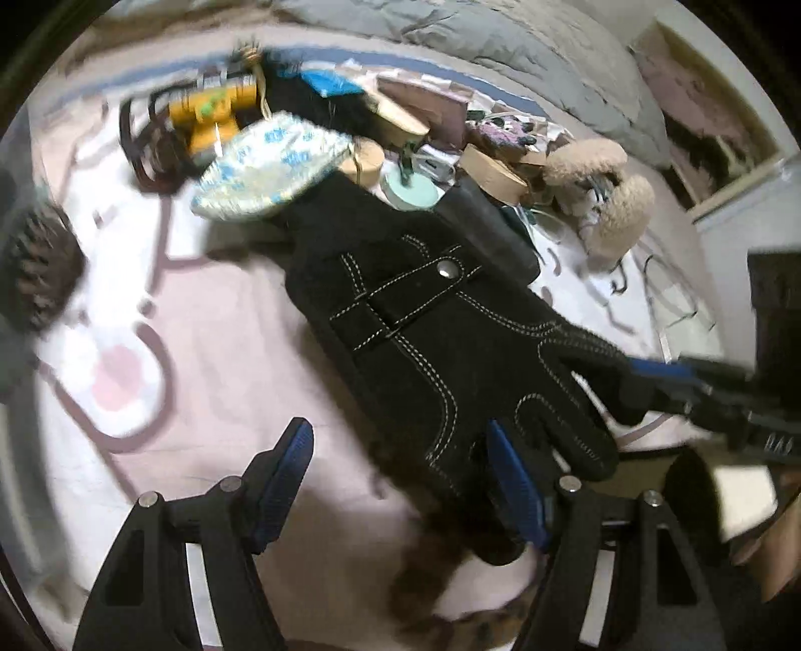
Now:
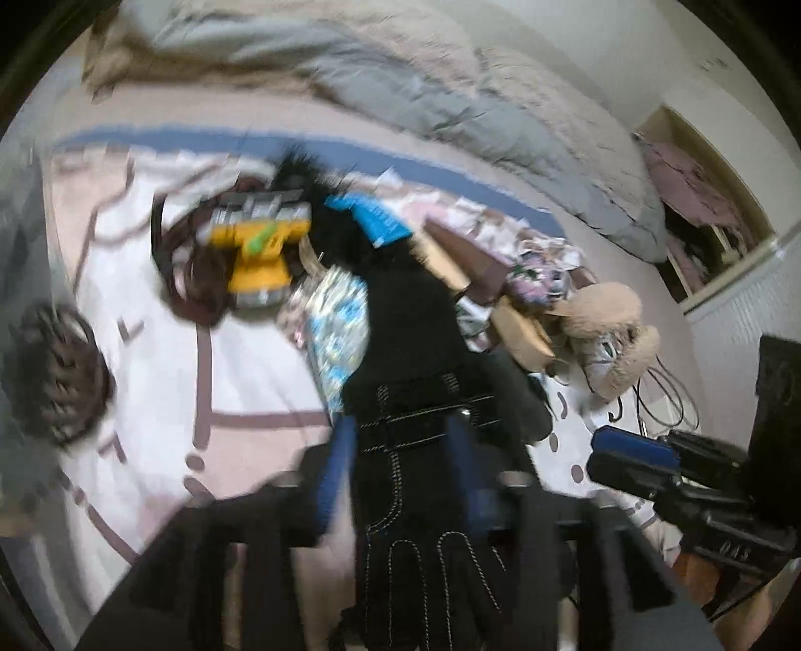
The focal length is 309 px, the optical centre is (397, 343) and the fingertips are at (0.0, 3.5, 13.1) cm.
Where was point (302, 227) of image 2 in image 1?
[250, 90]
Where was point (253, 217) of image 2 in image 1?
[204, 89]
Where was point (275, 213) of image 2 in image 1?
[223, 83]
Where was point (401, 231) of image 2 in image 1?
[351, 87]
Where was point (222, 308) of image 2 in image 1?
[183, 174]
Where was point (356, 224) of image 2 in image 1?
[304, 83]
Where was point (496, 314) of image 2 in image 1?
[463, 159]
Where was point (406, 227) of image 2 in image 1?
[358, 87]
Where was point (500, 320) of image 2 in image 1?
[465, 159]
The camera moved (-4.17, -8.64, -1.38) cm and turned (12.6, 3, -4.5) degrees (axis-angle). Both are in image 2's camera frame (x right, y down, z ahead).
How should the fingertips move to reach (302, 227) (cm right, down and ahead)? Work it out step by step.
In image 1: (250, 90)
Lens distortion: too large to triangulate
Estimated depth ~ 21.3 cm
Right of the camera ~ -7.1 cm
Down from the camera ~ -8.8 cm
From the fingertips = (right, down, depth) - fingertips = (-7.1, -8.8, 21.3) - (0.0, 3.5, 13.1) = (-7.1, -12.3, 8.2) cm
Between the fingers? no
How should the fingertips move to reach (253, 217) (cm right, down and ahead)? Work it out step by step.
In image 1: (204, 89)
Lens distortion: too large to triangulate
Estimated depth ~ 18.9 cm
Right of the camera ~ -10.3 cm
Down from the camera ~ -9.0 cm
From the fingertips = (right, down, depth) - fingertips = (-10.3, -9.0, 18.9) - (0.0, 3.5, 13.1) = (-10.3, -12.5, 5.8) cm
Between the fingers? no
